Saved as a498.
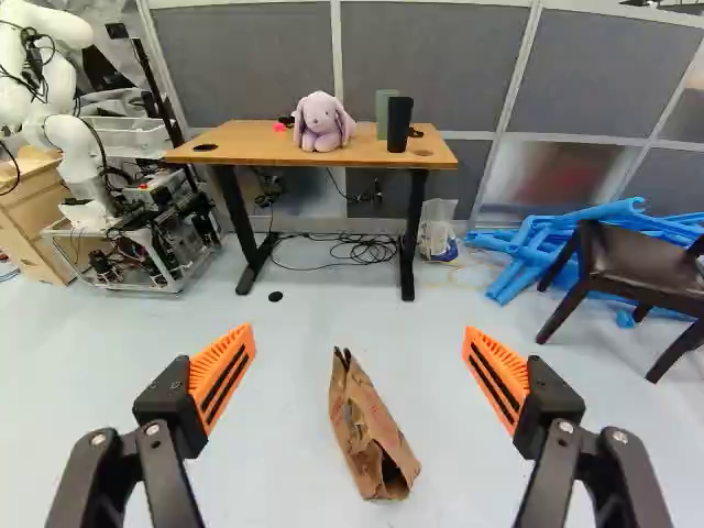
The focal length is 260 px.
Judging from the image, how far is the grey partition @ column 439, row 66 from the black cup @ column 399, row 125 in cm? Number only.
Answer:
55.2
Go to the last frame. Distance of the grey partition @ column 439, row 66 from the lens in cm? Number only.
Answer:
120.7
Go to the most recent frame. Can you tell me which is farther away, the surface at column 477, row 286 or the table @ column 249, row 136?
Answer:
surface at column 477, row 286
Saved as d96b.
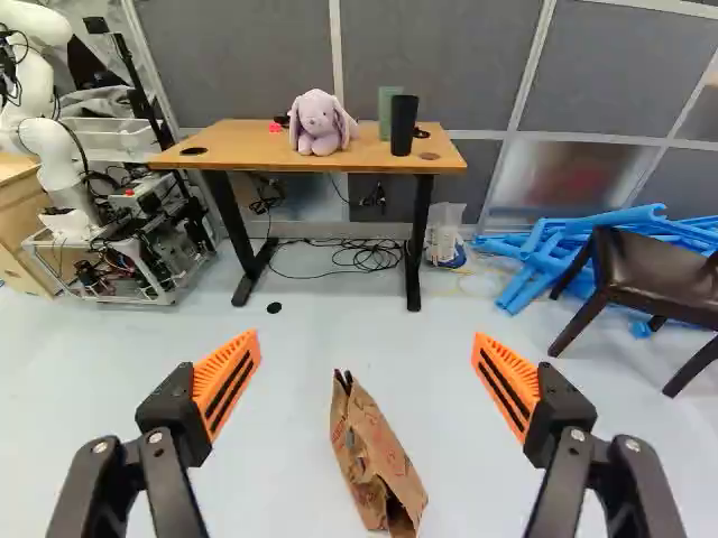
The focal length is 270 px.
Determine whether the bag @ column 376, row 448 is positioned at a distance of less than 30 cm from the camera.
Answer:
no
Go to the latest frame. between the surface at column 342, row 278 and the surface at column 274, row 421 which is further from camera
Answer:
surface at column 342, row 278
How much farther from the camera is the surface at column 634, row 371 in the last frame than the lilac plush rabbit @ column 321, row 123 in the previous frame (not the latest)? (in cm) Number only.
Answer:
19.0
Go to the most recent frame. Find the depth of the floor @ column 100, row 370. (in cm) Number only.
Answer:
105.4
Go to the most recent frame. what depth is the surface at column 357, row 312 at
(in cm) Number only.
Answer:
130.3
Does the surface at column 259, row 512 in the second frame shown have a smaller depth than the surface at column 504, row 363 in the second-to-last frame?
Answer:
no
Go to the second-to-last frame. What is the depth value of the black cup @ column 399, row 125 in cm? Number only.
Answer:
94.2
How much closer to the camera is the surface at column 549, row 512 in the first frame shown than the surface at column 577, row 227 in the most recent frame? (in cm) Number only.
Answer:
127.0
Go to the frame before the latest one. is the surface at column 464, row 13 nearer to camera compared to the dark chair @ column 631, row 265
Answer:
no
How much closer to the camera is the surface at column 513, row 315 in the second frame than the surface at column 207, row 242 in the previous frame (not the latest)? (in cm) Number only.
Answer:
26.6
